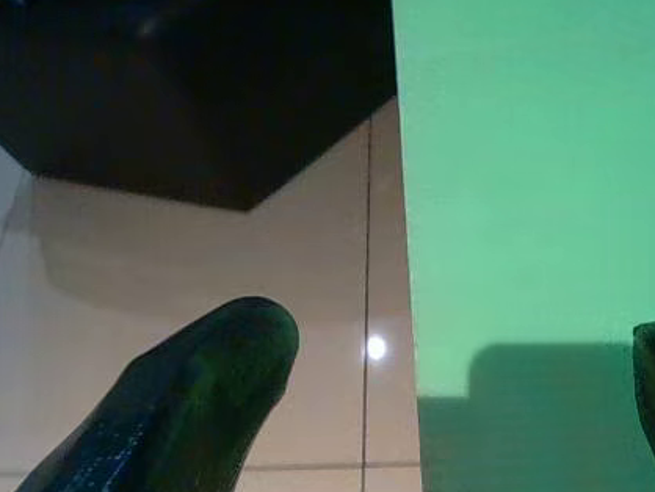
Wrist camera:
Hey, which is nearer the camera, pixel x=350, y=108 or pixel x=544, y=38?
Pixel x=544, y=38
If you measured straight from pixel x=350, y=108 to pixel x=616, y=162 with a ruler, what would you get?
729 mm
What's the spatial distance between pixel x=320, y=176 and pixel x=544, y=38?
688 mm
